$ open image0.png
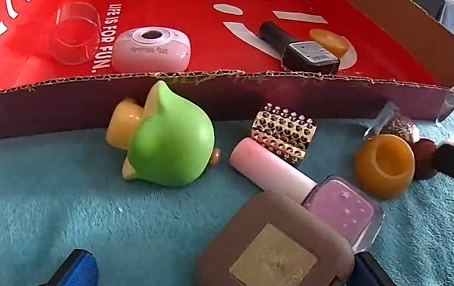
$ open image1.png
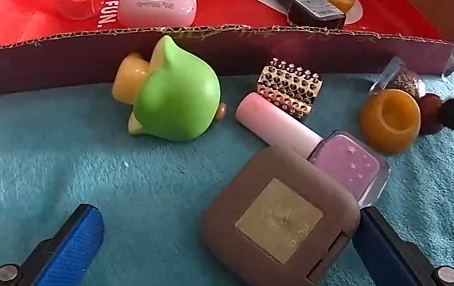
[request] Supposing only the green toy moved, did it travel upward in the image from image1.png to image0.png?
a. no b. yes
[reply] a.
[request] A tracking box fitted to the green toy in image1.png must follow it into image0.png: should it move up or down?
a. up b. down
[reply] b.
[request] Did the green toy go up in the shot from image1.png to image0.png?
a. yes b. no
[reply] b.
